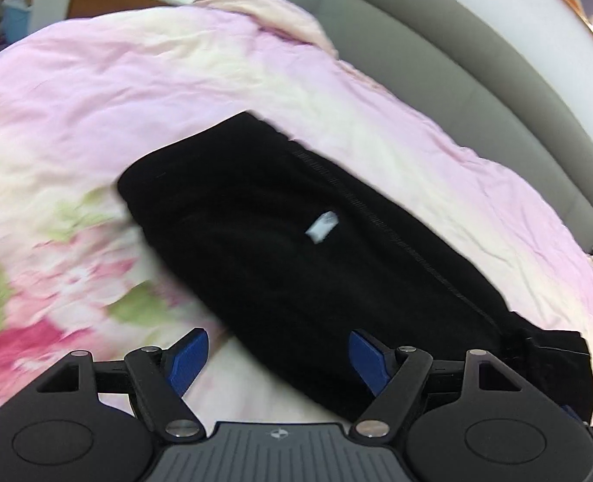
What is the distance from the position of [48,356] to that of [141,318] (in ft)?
0.222

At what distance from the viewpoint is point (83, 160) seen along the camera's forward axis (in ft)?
0.769

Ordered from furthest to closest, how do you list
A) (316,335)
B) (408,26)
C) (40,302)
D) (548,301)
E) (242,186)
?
(408,26) > (548,301) > (242,186) > (316,335) > (40,302)

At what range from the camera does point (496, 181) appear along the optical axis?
78.8cm

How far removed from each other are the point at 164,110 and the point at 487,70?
3.739 feet

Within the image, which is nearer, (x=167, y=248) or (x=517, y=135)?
(x=167, y=248)

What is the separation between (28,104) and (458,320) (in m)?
0.552

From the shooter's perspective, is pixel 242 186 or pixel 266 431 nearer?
pixel 266 431

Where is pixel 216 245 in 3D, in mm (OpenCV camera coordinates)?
(-56, 3, 217)

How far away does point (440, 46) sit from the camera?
91.7cm

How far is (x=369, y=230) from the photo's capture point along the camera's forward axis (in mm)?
323

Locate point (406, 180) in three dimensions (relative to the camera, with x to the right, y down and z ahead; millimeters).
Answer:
(192, -107, 528)

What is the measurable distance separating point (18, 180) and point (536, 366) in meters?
0.648

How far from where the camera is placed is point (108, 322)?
0.555 ft

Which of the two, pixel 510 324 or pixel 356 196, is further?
pixel 510 324

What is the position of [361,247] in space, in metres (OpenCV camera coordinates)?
(0.062, 0.006, 0.299)

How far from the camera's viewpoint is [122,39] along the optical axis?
1.189 ft

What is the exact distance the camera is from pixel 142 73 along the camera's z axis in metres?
0.362

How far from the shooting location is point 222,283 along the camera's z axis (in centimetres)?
21.1

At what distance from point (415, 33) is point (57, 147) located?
1.161m

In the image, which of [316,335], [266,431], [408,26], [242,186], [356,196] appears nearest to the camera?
[266,431]

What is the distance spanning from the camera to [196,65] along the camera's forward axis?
0.458 m

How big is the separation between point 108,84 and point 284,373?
38.0 cm
